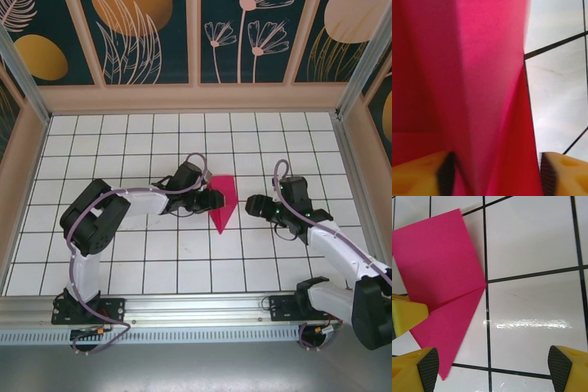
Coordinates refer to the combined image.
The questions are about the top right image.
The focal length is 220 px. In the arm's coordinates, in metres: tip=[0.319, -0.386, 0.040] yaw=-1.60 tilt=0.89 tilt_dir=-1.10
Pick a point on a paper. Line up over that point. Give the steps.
Paper: at (428, 57)
Spot straight below the gripper: (469, 150)
Offset right in the picture ≈ -0.016 m
Offset up in the picture ≈ 0.044 m
Picture right, in the arm's axes = (cos(yaw), sin(yaw)) = (cos(-1.60), sin(-1.60)) = (-0.029, -1.000)
Picture up, in the arm's axes = (-sin(yaw), cos(yaw)) = (1.000, -0.029)
Move = offset right × picture right + offset up × picture up = -0.016 × (-0.029, -1.000) + 0.044 × (1.000, -0.029) = (0.044, 0.015) m
New position = tip + move = (0.319, -0.386) + (0.044, 0.015) = (0.363, -0.371) m
Distance to move = √(0.044² + 0.015²) = 0.046 m
Lined up before moving (within 0.02 m)? 0.046 ≥ 0.02, so no
